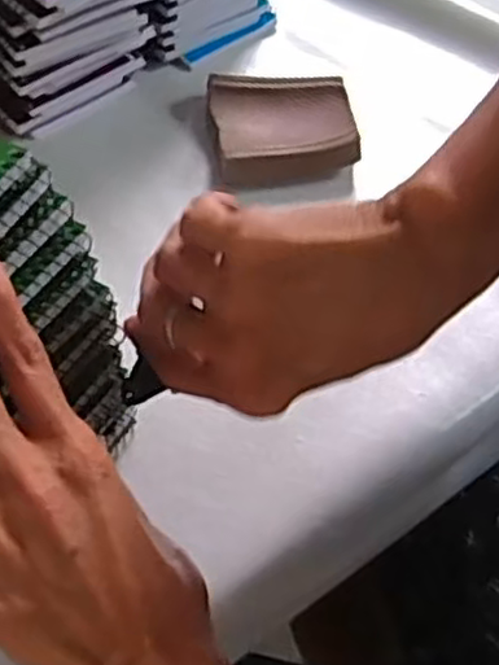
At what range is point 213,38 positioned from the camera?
598 mm

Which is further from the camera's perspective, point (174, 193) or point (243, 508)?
point (174, 193)

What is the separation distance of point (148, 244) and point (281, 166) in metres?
0.096

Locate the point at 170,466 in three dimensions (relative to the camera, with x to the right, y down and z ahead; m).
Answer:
(-0.039, 0.064, 0.416)

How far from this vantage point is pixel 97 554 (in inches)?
11.44

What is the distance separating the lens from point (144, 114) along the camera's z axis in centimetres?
56.4

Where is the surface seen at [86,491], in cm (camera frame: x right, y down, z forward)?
(-5.7, 5.5, 29.8)

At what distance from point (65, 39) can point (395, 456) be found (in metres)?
0.301

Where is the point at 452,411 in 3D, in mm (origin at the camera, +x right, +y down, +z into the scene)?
(105, 41, 446)

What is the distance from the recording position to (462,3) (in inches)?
25.06

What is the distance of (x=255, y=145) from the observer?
521 millimetres

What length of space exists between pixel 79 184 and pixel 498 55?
1.005ft

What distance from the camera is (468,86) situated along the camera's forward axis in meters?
0.594

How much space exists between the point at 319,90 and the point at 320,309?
30.3 centimetres

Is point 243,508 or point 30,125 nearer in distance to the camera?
point 243,508

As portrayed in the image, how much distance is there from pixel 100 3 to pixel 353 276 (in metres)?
0.294

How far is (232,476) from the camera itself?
1.365 feet

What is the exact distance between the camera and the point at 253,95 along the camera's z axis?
55.3 centimetres

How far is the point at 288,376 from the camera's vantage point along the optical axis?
0.306m

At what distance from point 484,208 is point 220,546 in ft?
0.645
